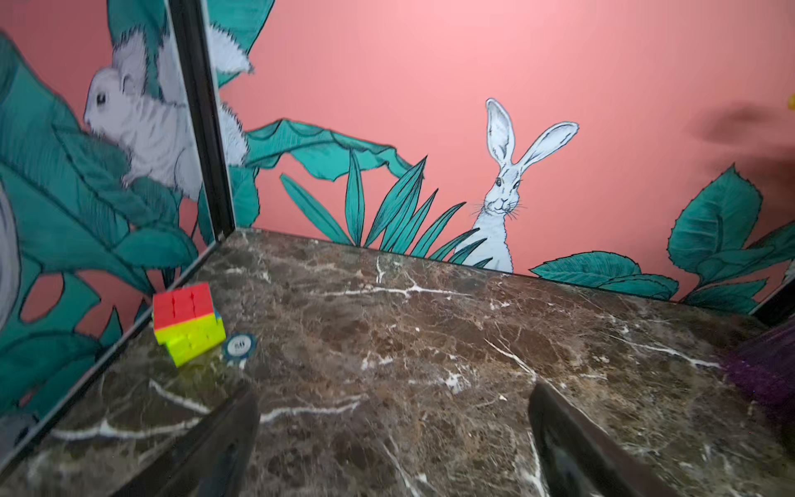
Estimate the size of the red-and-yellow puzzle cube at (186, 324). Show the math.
True size ~ 7.6 cm
Endpoints: (174, 290), (198, 354)
Apparent size = sqrt((198 - 174)**2 + (354 - 290)**2) = 68 px
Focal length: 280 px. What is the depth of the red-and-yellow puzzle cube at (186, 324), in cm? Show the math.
Depth = focal length * true size / apparent size = 280 * 7.6 / 68 = 31.3 cm
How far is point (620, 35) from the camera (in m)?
0.41
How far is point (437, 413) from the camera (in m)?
0.33
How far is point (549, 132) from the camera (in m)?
0.48
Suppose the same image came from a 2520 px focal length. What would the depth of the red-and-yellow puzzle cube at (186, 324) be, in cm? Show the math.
Depth = focal length * true size / apparent size = 2520 * 7.6 / 68 = 281.6 cm
